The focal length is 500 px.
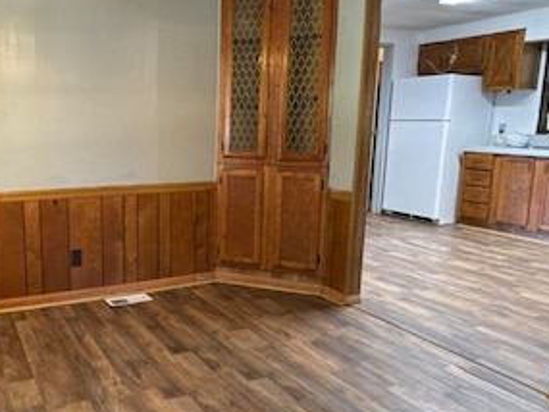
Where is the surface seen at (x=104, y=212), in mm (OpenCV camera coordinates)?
(-1294, 52, 3561)

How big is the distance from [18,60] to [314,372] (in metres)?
2.68

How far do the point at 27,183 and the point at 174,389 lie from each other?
70.7 inches

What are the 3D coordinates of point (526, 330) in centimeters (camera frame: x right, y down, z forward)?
(152, 80, 366)

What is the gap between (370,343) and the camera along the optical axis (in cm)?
323

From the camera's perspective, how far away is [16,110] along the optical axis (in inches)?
121

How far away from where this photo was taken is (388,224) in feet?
23.3

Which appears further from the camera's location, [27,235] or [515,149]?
[515,149]

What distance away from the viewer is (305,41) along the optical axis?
3.90 m

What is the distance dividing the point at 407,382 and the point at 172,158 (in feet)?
7.25

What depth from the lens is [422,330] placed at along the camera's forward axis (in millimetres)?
3516

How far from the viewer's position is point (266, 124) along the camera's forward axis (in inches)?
157

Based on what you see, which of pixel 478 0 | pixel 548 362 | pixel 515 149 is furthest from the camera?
pixel 515 149

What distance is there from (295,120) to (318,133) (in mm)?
208

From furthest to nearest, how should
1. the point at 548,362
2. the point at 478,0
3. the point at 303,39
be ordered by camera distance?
the point at 478,0
the point at 303,39
the point at 548,362

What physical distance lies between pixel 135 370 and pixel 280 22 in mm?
2721

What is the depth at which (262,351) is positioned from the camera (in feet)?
9.75

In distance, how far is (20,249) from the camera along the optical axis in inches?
126

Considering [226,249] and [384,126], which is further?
[384,126]

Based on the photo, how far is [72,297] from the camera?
3.47 m

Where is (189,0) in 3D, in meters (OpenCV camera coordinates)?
(-0.68, -1.56, 3.75)

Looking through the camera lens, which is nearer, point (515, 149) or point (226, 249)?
point (226, 249)

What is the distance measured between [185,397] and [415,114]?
582cm
